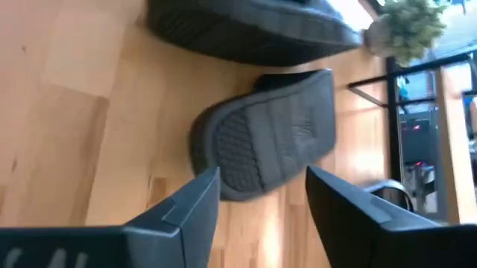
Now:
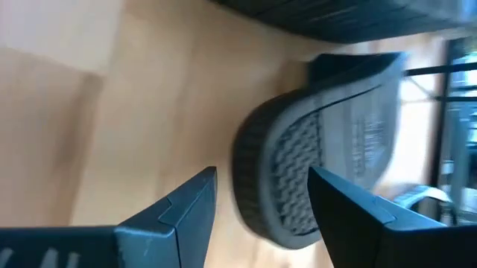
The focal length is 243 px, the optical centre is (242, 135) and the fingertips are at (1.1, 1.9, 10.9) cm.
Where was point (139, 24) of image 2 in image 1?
[131, 64]
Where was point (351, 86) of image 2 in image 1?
[270, 93]
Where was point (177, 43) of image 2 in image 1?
[157, 75]
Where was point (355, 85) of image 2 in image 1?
[273, 92]
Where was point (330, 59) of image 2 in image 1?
[271, 78]
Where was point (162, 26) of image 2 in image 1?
[146, 64]
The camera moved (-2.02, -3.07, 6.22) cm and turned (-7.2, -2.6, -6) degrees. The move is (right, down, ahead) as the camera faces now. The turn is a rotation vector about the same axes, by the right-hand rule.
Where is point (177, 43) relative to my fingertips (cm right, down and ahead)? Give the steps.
Same point in image 1: (157, 75)
Lens distortion: small
With the camera's turn undone = (157, 75) rotated by (7.2, 2.6, 6) degrees = (174, 34)
Shift in y = 34 - 43 = -9 px, too small to triangulate
Estimated depth ≈ 13.7 cm
Right of the camera = (x - centre x) · depth / focal length = (177 - 242) · 13.7 / 243 = -3.7 cm
Down from the camera = (y - centre y) · depth / focal length = (43 - 135) · 13.7 / 243 = -5.2 cm
Offset = (right, down, depth) - fingertips = (-3.7, -5.2, 13.7) - (1.1, 1.9, 10.9) = (-4.8, -7.1, 2.8) cm
If I closed now, would that point be between the fingertips? no
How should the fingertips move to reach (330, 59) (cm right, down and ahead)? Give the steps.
Same point in image 1: (271, 78)
Lens distortion: small
With the camera's turn undone = (271, 78) rotated by (7.2, 2.6, 6) degrees = (291, 48)
Shift in x = 291 - 330 = -39 px
Pixels from centre = 291 - 242 = 49 px
Depth = (focal length · move right - pixels from centre · move ahead) / shift = (243 · (-2.02) - 49 · 6.22) / (-39) = (-490.86 - 304.78) / (-39) = -795.64 / (-39) = 20.4 cm
Right of the camera = (x - centre x) · depth / focal length = (330 - 242) · 20.4 / 243 = 7.4 cm
Down from the camera = (y - centre y) · depth / focal length = (59 - 135) · 20.4 / 243 = -6.4 cm
Offset = (right, down, depth) - fingertips = (7.4, -6.4, 20.4) - (1.1, 1.9, 10.9) = (6.3, -8.3, 9.5) cm
If I closed now, would that point be between the fingertips? no
